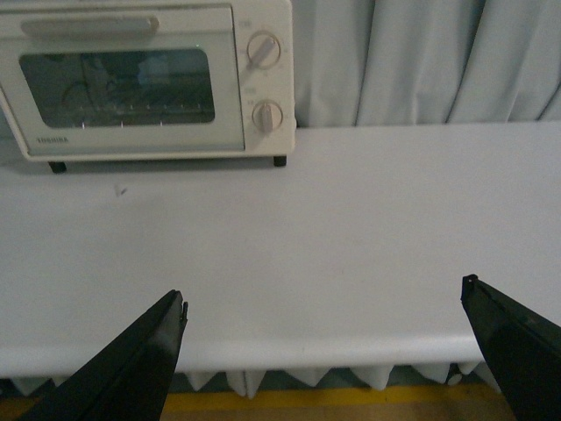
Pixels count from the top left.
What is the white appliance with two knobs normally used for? It is normally used for toasting, baking or heating food.
Please determine how far apart the spot at pixel 545,328 and the spot at pixel 60,46 are. Answer in cm. Answer in JSON. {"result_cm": 52.5}
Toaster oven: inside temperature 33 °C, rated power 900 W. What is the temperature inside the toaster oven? 33 °C
Based on this photo, what's the distance between the bar handle at 88,24 and the pale curtain at 421,61 in cm? Answer in JSON. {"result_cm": 48.3}
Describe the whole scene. A white toaster oven with a dark window and two knobs sits at the back left of a mostly bare white table. Pale grey curtains hang behind it, and a yellow stripe shows on the floor below the front edge. Two black gripper fingers reach in from the bottom of the view.
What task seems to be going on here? No clear task is under way, as the gripper is open and empty in front of the table.
Which is farther out, the spot at pixel 545,328 or the bar handle at 88,24? Answer in JSON. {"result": "bar handle at 88,24"}
